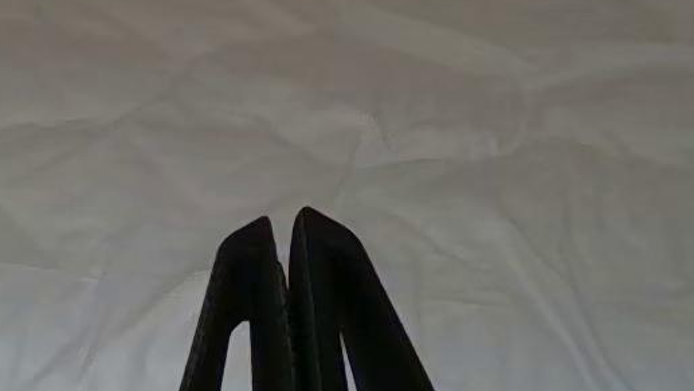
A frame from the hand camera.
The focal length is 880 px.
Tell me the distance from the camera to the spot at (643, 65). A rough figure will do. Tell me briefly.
79 cm, roughly.

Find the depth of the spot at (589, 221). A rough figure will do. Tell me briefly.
The depth is 62 cm.

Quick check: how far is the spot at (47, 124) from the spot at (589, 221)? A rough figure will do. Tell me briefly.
40 cm

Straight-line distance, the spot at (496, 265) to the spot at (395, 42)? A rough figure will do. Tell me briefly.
Estimated: 28 cm.

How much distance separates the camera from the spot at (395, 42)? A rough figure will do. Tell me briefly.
79 cm.

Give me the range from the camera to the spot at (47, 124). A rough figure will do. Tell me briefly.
The spot at (47, 124) sits about 66 cm away.

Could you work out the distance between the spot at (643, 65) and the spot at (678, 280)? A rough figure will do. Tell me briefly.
I'd say 26 cm.

